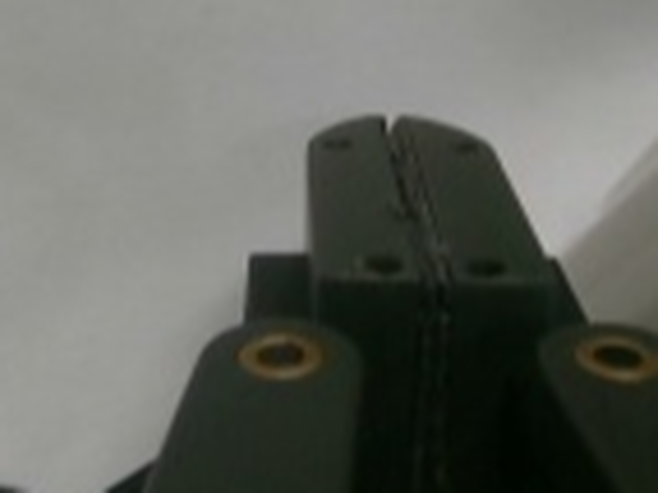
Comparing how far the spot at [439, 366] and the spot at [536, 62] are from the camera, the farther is the spot at [536, 62].
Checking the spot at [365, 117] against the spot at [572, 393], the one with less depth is the spot at [572, 393].
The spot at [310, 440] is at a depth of 0.06 metres.
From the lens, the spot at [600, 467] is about 0.06 metres away.
